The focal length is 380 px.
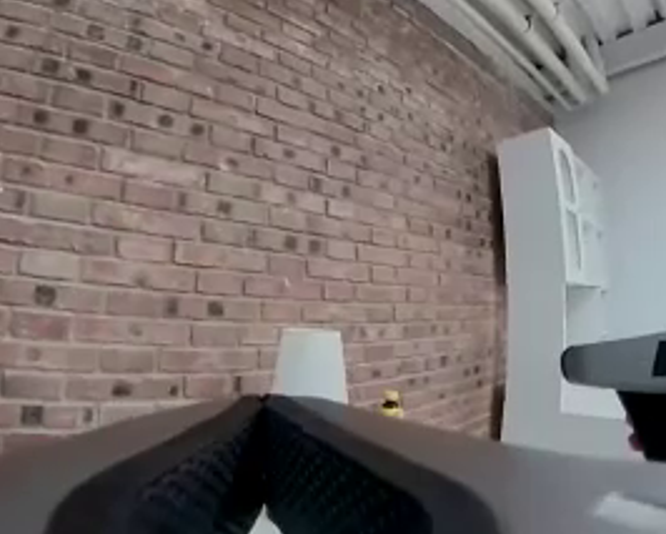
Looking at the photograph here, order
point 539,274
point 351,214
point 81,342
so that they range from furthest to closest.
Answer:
point 539,274, point 351,214, point 81,342

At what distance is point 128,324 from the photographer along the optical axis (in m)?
0.71

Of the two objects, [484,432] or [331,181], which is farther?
[484,432]

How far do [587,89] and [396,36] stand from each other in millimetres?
1981

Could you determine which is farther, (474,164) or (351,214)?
(474,164)

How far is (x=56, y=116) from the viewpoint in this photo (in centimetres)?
60.6

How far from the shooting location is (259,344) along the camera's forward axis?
91.6 centimetres

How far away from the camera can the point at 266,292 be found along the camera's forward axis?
36.85 inches

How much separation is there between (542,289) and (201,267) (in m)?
1.42

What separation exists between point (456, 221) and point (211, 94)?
3.651 feet

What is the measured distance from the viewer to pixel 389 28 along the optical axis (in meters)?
1.38

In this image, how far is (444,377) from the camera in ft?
4.76

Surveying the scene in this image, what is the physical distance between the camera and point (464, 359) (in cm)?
155.4

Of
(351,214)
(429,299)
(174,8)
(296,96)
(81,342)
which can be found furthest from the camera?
(429,299)

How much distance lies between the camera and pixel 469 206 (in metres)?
1.65

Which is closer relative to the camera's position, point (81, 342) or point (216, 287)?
point (81, 342)

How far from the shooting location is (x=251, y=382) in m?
0.90

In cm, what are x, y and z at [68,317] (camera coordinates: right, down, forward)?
(-50.3, 11.0, 62.9)

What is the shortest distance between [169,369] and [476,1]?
212.3 centimetres

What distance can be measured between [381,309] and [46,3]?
48.69 inches

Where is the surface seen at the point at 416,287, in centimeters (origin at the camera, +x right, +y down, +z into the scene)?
(29.4, 7.2, 134.8)

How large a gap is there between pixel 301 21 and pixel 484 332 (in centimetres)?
145.4

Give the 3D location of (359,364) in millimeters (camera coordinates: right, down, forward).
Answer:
(81, 292, 1142)
